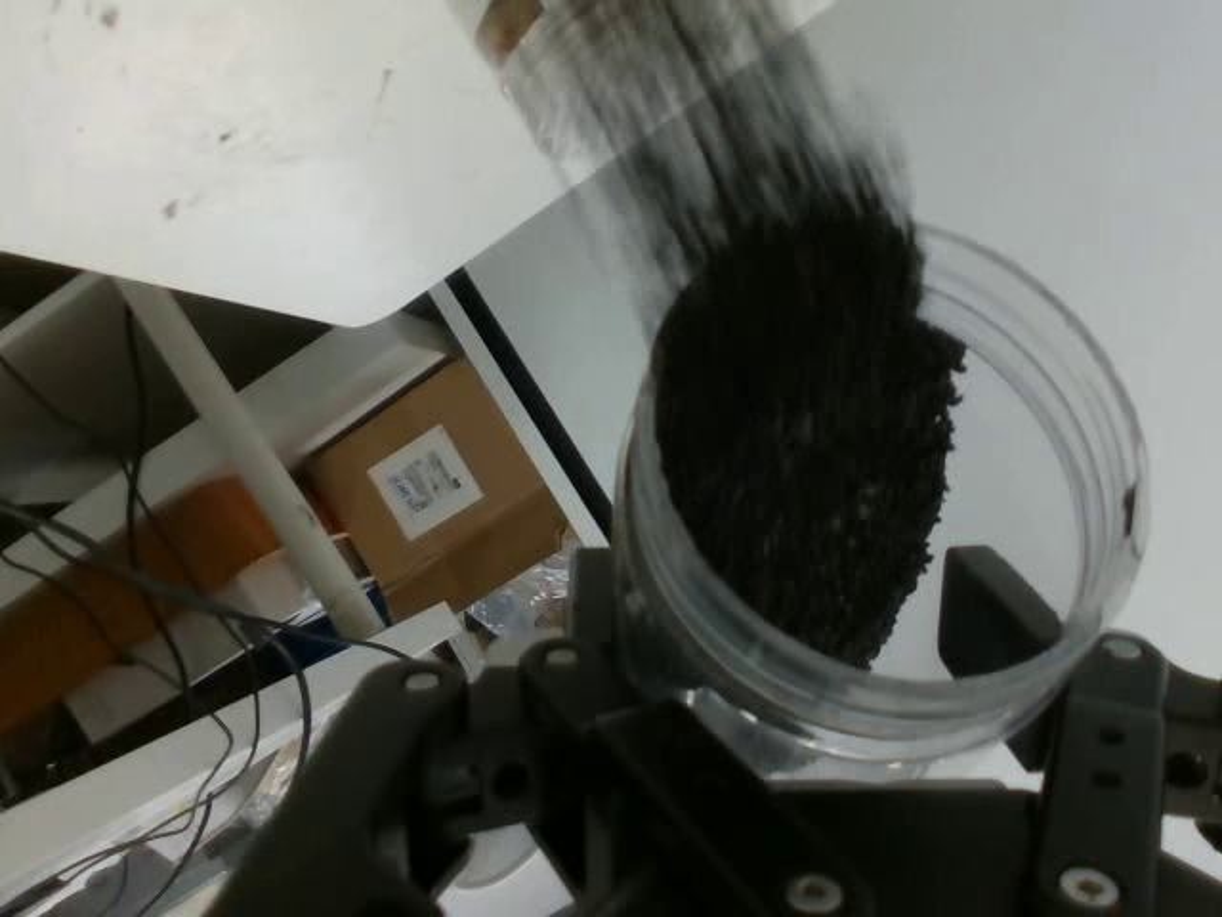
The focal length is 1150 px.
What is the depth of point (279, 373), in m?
1.16
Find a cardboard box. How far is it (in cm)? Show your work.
Position in the image: (447, 511)
Endpoints: (384, 412), (492, 587)
Apparent span = sqrt((492 - 384)^2 + (587 - 412)^2) = 206 px
Actual span: about 22.7 cm
Depth = focal length * actual span / apparent span = 1150 * 22.7 / 206 = 126.7 cm
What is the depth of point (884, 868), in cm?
10.4
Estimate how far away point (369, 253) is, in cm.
63.7
